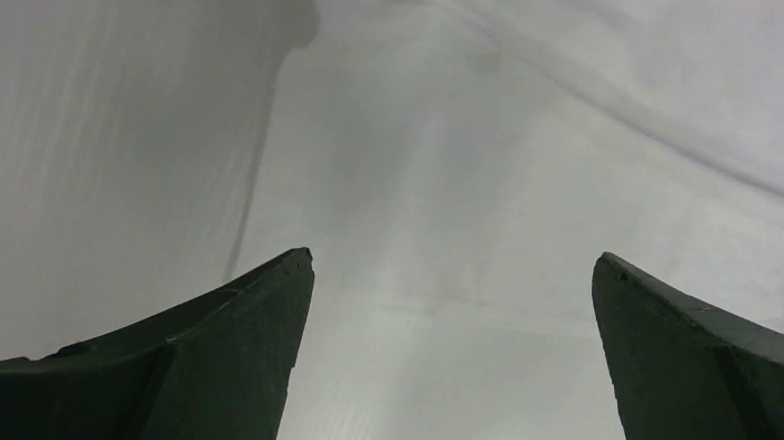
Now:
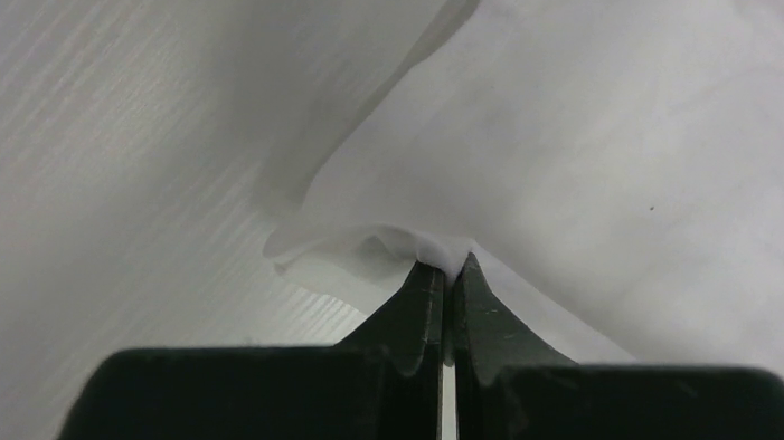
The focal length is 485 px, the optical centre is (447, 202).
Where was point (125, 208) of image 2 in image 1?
[44, 178]
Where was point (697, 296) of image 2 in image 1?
[689, 89]
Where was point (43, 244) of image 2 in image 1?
out of view
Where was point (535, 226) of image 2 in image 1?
[461, 67]
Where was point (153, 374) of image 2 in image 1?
on the gripper
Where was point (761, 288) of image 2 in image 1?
[766, 58]
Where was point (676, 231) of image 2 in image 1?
[630, 23]
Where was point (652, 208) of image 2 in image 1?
[590, 6]
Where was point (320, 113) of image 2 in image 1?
[178, 23]
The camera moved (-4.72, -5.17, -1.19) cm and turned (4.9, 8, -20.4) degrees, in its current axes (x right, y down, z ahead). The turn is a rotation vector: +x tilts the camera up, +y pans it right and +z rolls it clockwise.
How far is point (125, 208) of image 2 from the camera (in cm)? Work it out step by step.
In image 1: (44, 178)
Lens distortion: small
Corrected for the turn = (44, 178) rotated by (-4.9, -8, 20.4) degrees = (-45, 49)
Shift in x = -45 - 125 = -170 px
Pixels from centre = -45 - 447 = -492 px
Depth = (focal length · move right - pixels from centre · move ahead) / shift = (485 · (-4.72) - (-492) · (-1.19)) / (-170) = (-2289.2 - 585.48) / (-170) = -2874.68 / (-170) = 16.9 cm
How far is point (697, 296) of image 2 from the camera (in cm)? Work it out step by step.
In image 1: (689, 89)
Lens distortion: small
Corrected for the turn = (689, 89) rotated by (-4.9, -8, 20.4) degrees = (624, 210)
Shift in y = 210 - 296 = -86 px
Pixels from centre = 210 - 202 = 8 px
Depth = (focal length · move down - pixels from centre · move ahead) / shift = (485 · (-5.17) - 8 · (-1.19)) / (-86) = (-2507.45 - (-9.52)) / (-86) = -2497.93 / (-86) = 29.0 cm
